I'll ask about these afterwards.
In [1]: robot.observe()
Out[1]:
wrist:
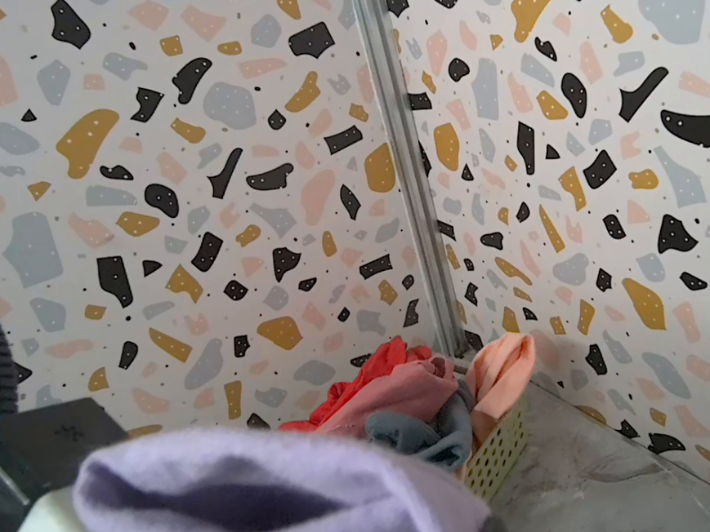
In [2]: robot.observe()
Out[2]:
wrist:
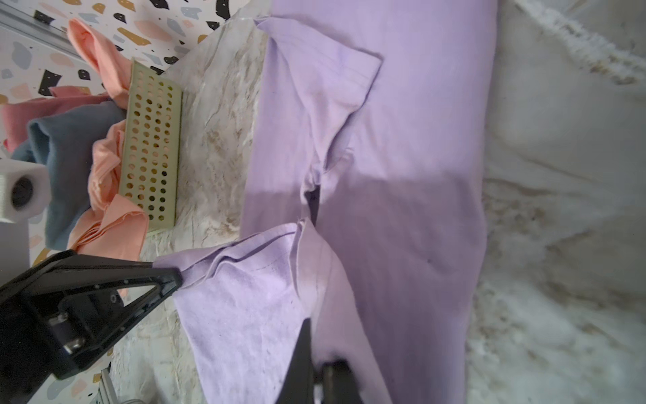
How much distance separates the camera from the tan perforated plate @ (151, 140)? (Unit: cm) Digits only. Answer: 39.0
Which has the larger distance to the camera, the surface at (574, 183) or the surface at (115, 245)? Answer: surface at (115, 245)
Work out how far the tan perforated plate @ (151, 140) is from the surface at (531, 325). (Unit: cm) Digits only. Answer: 50.4
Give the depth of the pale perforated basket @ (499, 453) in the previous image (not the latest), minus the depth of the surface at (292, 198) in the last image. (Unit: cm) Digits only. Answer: 42.1
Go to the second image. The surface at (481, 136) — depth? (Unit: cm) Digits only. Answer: 12.7
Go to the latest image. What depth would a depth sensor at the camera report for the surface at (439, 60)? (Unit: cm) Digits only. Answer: 13.7
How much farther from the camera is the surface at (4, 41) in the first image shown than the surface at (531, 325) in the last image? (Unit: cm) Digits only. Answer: 48.2
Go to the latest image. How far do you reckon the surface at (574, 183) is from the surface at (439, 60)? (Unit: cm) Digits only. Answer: 9.2
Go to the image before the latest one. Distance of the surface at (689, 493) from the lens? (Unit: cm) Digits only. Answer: 54.3
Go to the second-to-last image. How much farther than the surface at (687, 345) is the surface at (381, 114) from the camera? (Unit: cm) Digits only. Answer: 25.5
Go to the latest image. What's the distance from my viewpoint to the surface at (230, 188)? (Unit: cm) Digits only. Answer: 30.0
